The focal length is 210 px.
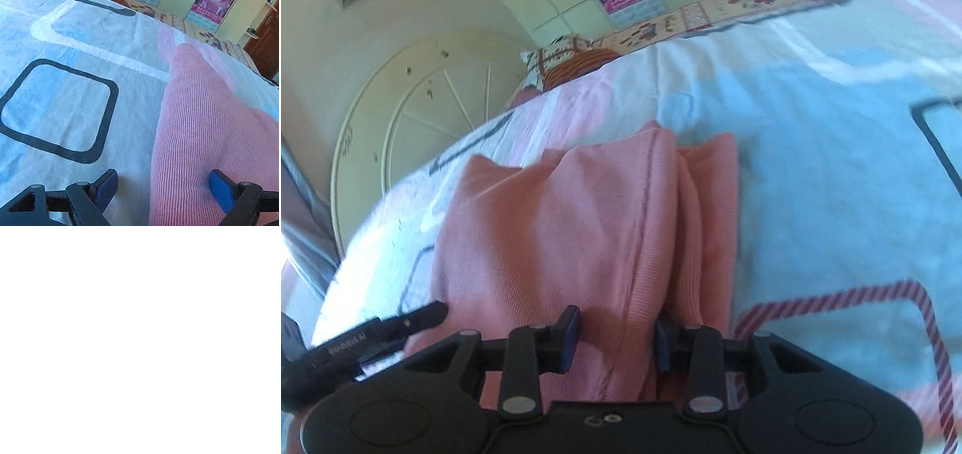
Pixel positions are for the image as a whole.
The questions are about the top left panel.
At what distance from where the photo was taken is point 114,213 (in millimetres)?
133

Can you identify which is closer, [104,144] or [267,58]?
[104,144]

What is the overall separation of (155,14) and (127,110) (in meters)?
1.50

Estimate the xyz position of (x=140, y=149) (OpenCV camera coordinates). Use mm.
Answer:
(0, 32, 181)

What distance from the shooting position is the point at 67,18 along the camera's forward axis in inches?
11.65

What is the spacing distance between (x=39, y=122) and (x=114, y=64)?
12.7 cm

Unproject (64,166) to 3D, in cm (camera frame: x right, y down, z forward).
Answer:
(-5.6, 3.8, 14.4)

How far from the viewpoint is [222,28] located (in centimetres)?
218.4

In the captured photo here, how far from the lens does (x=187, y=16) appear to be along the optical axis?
84.33 inches

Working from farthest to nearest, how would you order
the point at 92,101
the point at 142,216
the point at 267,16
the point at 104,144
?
the point at 267,16
the point at 92,101
the point at 104,144
the point at 142,216

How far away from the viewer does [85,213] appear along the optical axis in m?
0.07

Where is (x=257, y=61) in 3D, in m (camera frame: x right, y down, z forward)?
(1.858, -0.858, 2.885)

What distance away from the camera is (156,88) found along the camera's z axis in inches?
9.90

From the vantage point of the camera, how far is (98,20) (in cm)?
32.4

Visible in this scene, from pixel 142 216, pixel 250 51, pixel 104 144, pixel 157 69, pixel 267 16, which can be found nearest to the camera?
pixel 142 216

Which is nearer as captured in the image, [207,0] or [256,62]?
[207,0]

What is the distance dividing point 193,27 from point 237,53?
0.44 metres

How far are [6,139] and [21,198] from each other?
0.08 meters

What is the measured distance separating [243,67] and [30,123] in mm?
443

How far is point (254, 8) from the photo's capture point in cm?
195.5

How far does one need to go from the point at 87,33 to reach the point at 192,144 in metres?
0.22

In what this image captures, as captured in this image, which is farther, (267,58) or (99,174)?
(267,58)

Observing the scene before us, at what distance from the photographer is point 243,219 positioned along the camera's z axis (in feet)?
0.21
